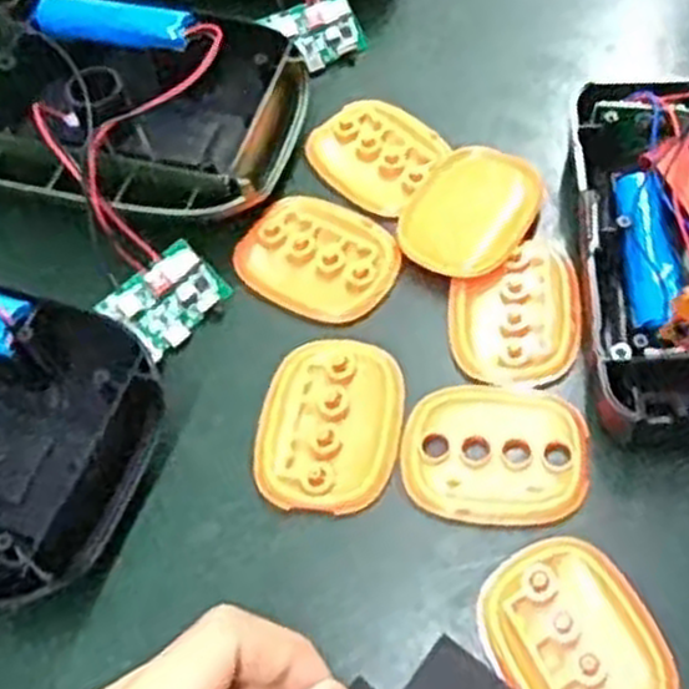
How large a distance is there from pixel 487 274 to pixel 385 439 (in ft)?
0.24

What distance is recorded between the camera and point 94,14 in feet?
1.36

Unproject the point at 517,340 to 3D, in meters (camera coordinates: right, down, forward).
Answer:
(0.064, -0.002, 0.353)

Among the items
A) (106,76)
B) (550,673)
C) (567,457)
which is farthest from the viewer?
(106,76)

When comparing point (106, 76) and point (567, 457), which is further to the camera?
point (106, 76)

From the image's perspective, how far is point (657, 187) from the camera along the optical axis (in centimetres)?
35.0

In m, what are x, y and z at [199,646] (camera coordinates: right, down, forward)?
(-0.035, 0.076, 0.272)

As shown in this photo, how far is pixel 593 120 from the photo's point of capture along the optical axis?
0.37m

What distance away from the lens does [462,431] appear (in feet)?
1.12

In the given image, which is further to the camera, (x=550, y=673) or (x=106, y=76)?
(x=106, y=76)

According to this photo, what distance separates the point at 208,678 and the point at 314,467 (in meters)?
0.09

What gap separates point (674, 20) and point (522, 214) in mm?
149

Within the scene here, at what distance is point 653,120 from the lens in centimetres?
35.4

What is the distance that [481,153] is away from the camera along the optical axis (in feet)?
1.27

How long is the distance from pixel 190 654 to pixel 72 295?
227 millimetres

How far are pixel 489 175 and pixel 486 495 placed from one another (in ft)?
0.43

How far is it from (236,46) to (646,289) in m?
0.21

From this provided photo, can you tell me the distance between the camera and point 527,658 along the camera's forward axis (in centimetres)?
30.2

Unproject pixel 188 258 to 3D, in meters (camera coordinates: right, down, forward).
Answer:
(-0.058, -0.035, 0.380)

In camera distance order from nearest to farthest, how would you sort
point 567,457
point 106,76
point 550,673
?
1. point 550,673
2. point 567,457
3. point 106,76

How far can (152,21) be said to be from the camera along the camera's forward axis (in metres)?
0.41

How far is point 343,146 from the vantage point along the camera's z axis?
1.341 feet
